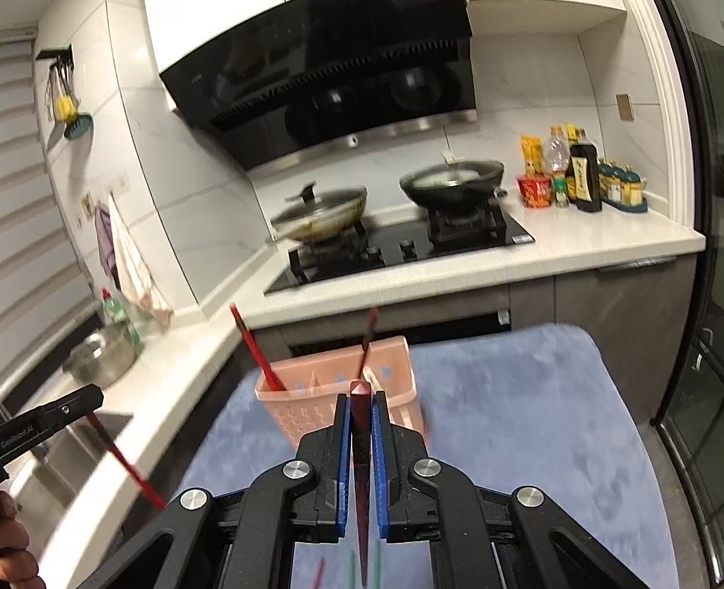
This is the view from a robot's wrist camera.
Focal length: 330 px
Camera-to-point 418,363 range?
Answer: 56.4 centimetres.
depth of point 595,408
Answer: 35.5 centimetres.
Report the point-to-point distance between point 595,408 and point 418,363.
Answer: 30.8 centimetres.
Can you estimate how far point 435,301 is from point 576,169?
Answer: 65.7 centimetres.
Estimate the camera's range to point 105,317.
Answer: 94.6 centimetres.
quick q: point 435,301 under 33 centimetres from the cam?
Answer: No.
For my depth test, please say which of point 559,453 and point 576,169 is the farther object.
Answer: Point 576,169.
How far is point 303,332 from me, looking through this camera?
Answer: 86.5 centimetres.
